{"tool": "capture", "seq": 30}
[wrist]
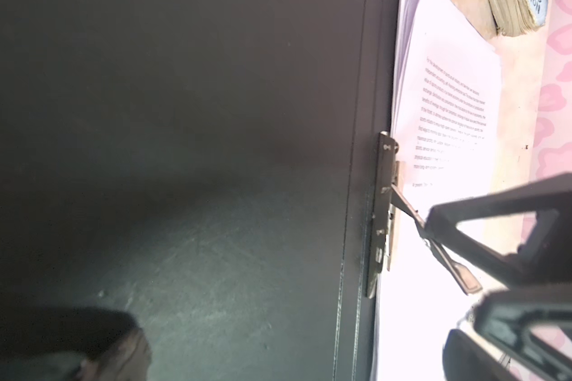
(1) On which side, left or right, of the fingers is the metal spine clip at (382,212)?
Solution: Right
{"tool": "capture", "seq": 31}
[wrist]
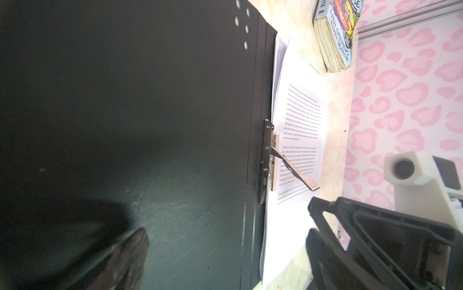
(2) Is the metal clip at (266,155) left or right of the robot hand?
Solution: Right
